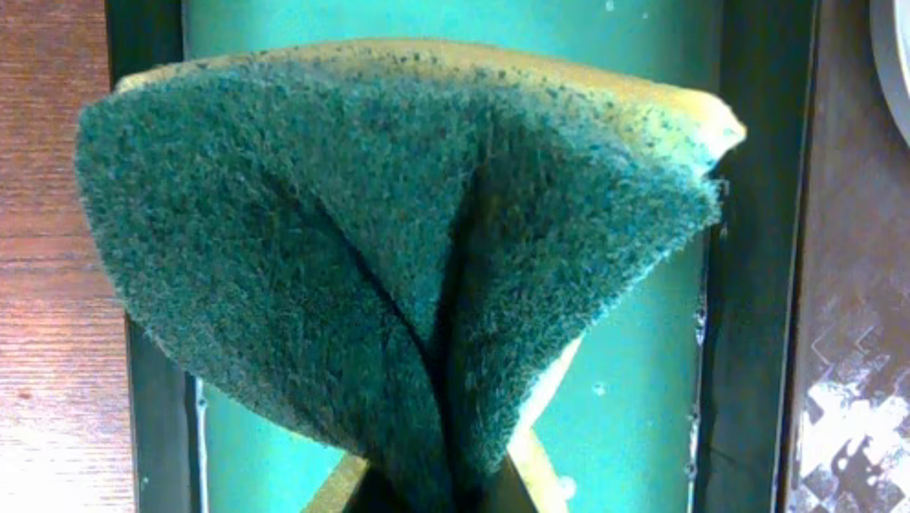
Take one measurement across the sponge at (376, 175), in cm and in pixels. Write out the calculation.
Actual size ≈ 5.0 cm
Edge pixels: (225, 57), (581, 334)
Size in the image = √((581 − 225)² + (334 − 57)²) = 451 px
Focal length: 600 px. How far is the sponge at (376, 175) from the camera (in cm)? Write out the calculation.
Distance from the camera = focal length × actual size / size in the image = 600 × 5.0 / 451 = 6.7 cm
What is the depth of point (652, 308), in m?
0.208
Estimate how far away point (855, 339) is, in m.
0.222
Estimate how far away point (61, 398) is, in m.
0.198
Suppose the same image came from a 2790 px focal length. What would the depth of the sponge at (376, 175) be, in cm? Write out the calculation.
Distance from the camera = focal length × actual size / size in the image = 2790 × 5.0 / 451 = 30.9 cm
